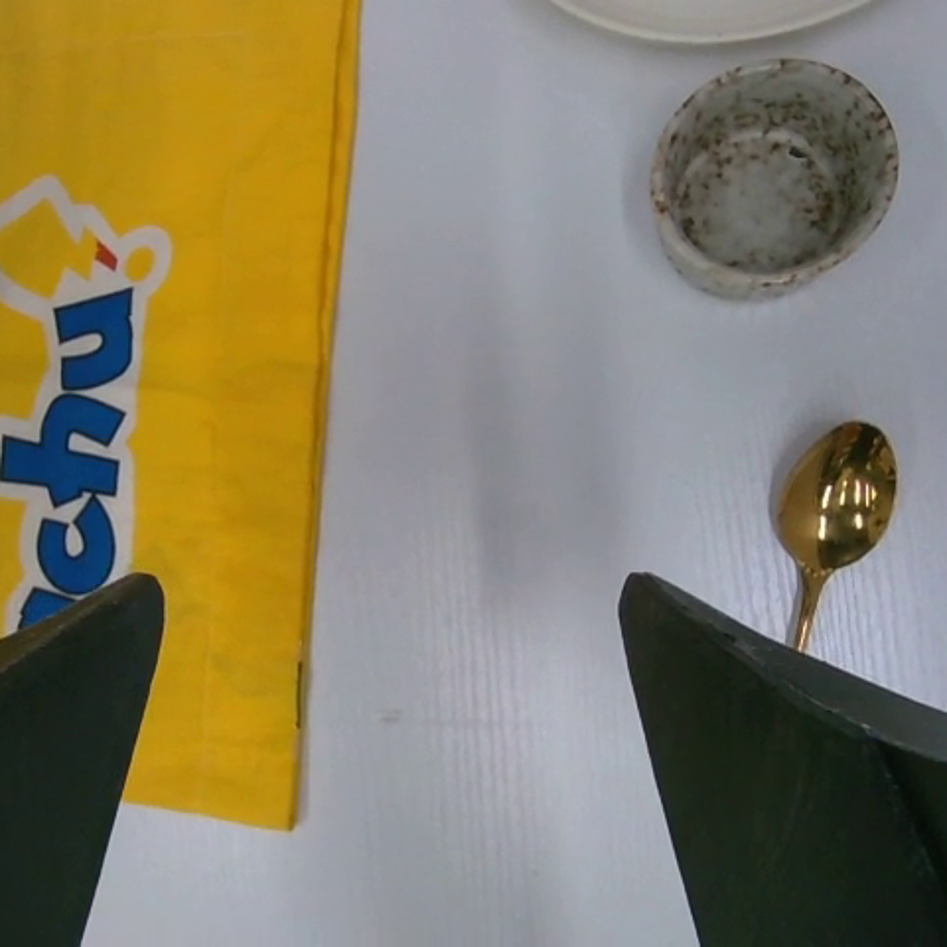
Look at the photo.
### If this image were projected onto a see-through screen, is the speckled cup on the right or left for viewers behind the screen?
left

### Which way, left or right, would I slide the gripper in a photo edit to move it away from the speckled cup?
left

